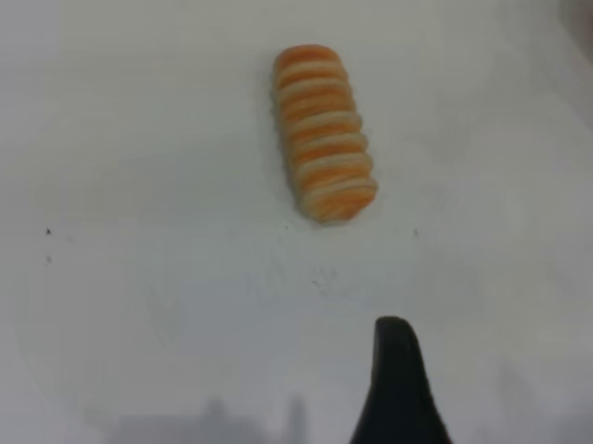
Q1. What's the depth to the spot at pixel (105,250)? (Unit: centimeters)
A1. 40.9

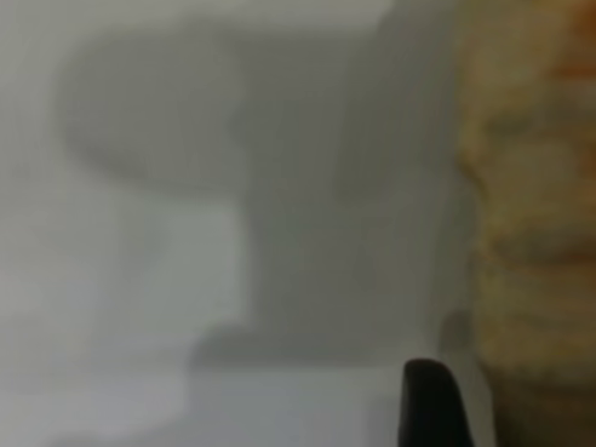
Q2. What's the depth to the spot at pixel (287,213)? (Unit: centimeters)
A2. 14.2

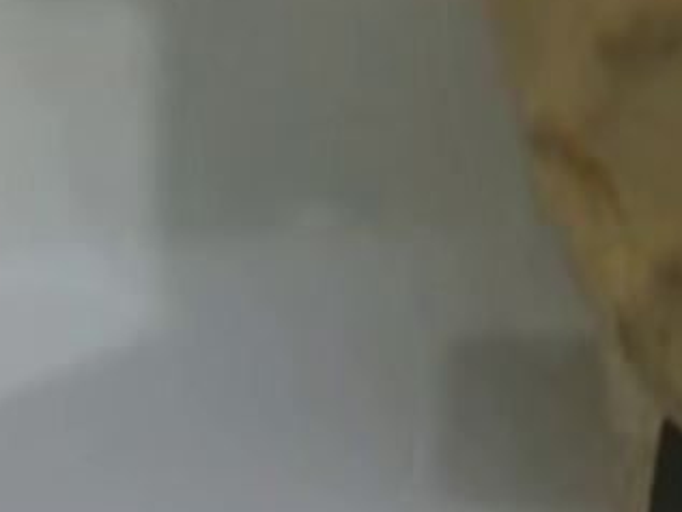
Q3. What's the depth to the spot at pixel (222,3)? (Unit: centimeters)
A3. 15.1

